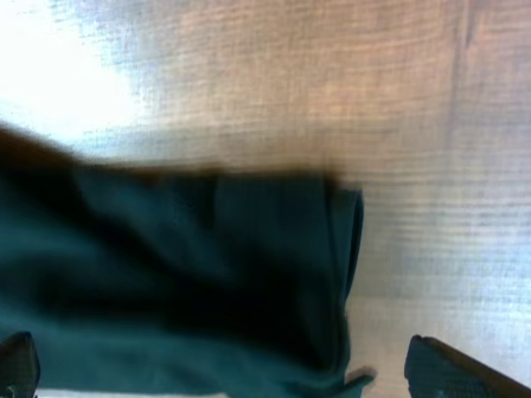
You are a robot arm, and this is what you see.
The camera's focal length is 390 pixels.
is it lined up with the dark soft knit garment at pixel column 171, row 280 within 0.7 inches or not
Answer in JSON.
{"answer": false}
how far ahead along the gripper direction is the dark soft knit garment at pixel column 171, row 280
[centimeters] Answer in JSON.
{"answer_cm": 7.5}
